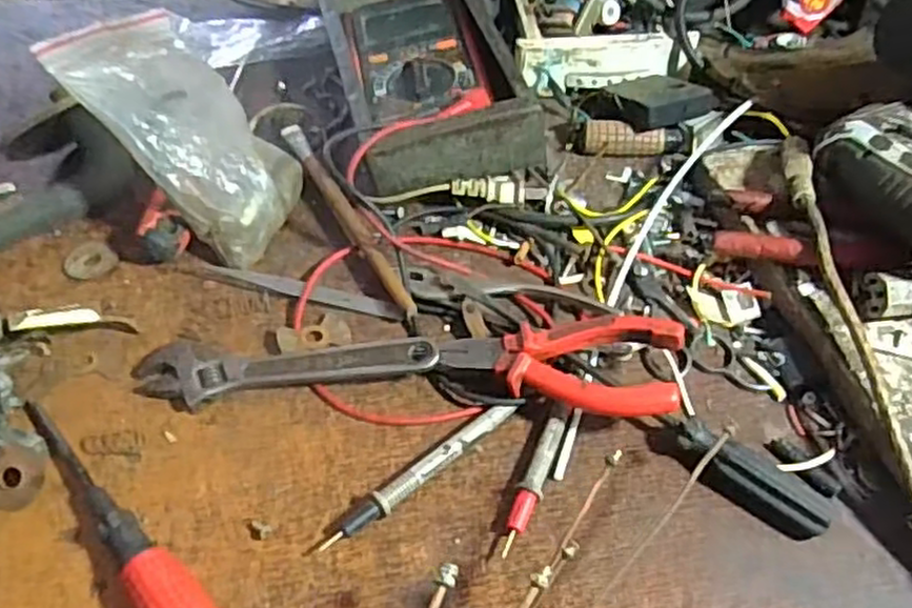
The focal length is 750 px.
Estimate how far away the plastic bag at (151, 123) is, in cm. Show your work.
Edges: (59, 35), (262, 258)
Real span across the view ≈ 17.1 cm
Span in the image = √((262 - 59)² + (258 - 35)²) = 302 px
Distance from the camera = focal length × real span / span in the image = 750 × 17.1 / 302 = 42.5 cm
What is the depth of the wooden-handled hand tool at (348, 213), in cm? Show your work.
Edges: (285, 126), (415, 315)
Real span across the view ≈ 13.7 cm
Span in the image = √((415 - 285)² + (315 - 126)²) = 229 px
Distance from the camera = focal length × real span / span in the image = 750 × 13.7 / 229 = 44.9 cm
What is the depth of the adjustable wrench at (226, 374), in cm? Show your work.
Edges: (134, 372), (432, 370)
Real span across the view ≈ 14.9 cm
Span in the image = √((432 - 134)² + (372 - 370)²) = 298 px
Distance from the camera = focal length × real span / span in the image = 750 × 14.9 / 298 = 37.5 cm
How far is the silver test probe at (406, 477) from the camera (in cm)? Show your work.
Edges: (309, 552), (515, 407)
Real span across the view ≈ 11.7 cm
Span in the image = √((515 - 309)² + (552 - 407)²) = 252 px
Distance from the camera = focal length × real span / span in the image = 750 × 11.7 / 252 = 34.8 cm
